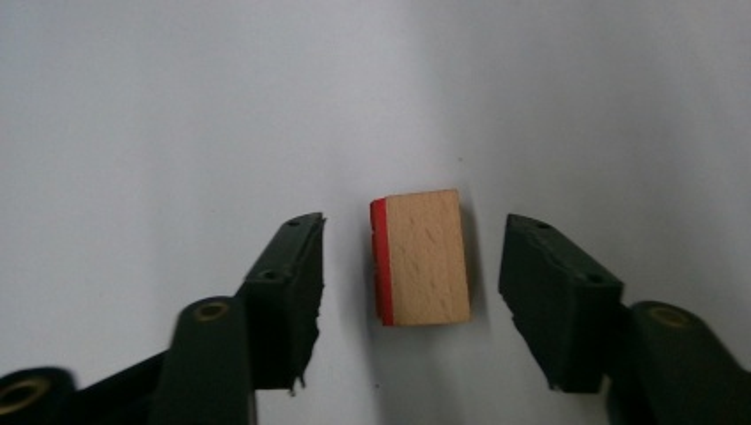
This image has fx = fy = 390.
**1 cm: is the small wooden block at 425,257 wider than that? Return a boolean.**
True

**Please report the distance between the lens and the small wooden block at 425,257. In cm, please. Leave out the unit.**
10.4

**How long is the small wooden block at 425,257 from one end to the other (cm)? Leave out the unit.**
3.5

